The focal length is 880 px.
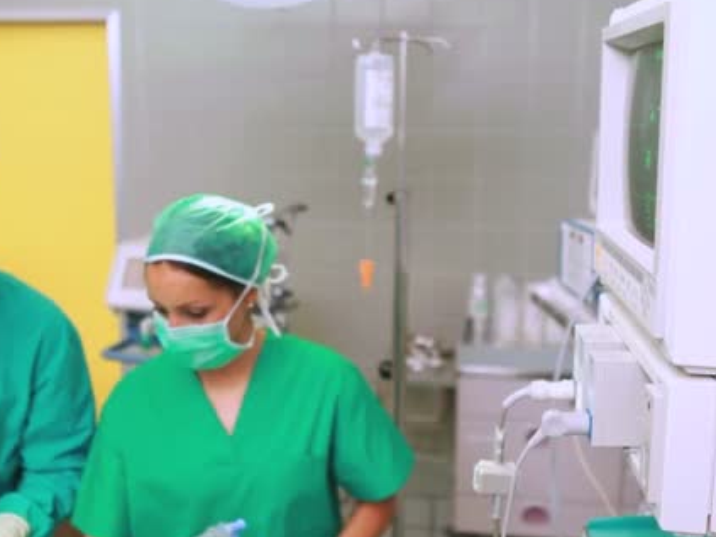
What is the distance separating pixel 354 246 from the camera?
3.07 m

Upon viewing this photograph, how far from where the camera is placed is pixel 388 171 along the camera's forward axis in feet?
9.80

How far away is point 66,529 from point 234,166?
5.63ft

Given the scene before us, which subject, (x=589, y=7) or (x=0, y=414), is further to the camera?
(x=589, y=7)

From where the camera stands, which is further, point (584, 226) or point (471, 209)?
point (471, 209)

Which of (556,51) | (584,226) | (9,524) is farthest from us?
(556,51)

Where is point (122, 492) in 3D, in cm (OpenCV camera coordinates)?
(-37, 35, 140)

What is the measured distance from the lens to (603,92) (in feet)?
3.60

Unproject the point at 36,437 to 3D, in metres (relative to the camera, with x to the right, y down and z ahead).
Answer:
(-0.53, 0.28, 1.46)

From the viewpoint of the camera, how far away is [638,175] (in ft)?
3.26

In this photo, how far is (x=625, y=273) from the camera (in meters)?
0.97

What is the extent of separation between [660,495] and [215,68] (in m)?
2.53

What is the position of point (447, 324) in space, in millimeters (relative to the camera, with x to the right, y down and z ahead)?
(311, 193, 3049)

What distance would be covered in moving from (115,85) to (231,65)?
0.44 metres

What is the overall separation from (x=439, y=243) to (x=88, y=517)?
1.83 meters

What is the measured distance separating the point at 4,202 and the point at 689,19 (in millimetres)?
2991

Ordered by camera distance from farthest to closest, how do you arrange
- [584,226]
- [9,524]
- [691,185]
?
[584,226] > [9,524] > [691,185]

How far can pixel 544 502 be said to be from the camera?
261cm

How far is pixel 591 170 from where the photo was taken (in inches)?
114

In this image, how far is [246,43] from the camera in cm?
302

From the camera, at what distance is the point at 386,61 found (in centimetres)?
243

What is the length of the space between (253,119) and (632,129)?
2.17m

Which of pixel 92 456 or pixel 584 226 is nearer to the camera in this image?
pixel 92 456
